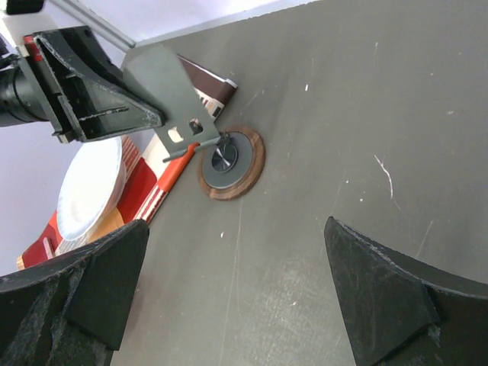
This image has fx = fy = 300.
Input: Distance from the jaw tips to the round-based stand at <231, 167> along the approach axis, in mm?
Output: 160mm
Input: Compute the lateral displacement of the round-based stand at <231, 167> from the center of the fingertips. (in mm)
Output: 10mm left
